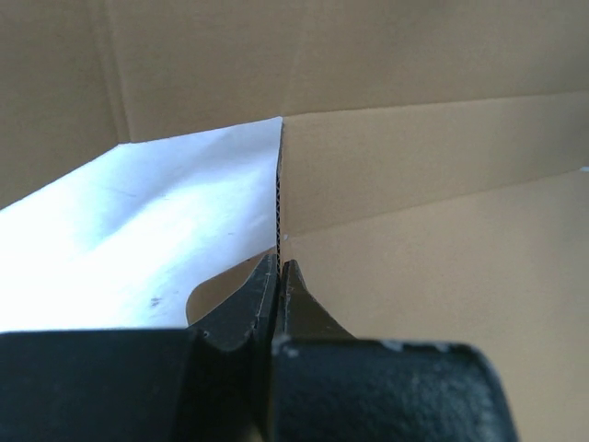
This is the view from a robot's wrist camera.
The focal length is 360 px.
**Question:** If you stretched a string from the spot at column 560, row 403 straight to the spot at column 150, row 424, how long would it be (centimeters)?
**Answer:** 31

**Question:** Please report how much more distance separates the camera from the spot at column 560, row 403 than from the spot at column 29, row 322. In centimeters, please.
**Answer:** 7

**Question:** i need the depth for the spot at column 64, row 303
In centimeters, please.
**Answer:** 18

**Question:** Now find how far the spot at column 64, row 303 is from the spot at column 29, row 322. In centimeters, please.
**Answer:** 2

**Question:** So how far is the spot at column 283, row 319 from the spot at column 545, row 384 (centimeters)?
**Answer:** 26

